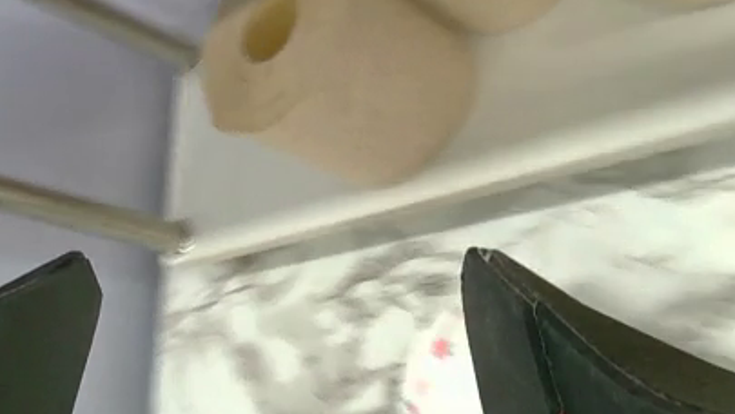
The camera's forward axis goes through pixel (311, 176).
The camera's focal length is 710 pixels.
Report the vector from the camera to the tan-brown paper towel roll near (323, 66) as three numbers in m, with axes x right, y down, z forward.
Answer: (0.006, -0.052, 0.338)
